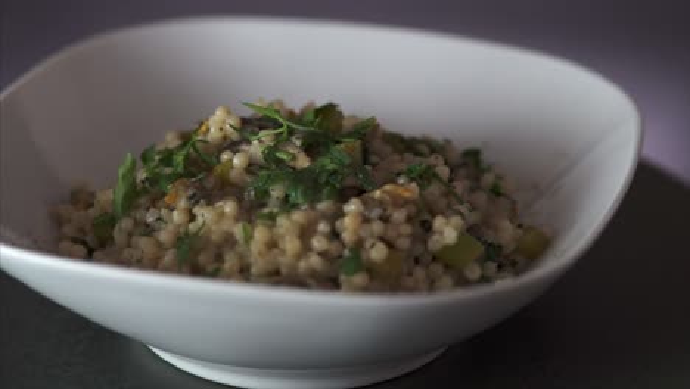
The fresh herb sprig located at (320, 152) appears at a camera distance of 0.553 m.
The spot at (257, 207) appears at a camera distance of 0.528 m.
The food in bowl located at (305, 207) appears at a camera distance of 0.517 m.
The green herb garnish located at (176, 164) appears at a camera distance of 0.561 m.
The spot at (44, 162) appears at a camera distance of 0.615 m.
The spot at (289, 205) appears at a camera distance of 0.521 m.
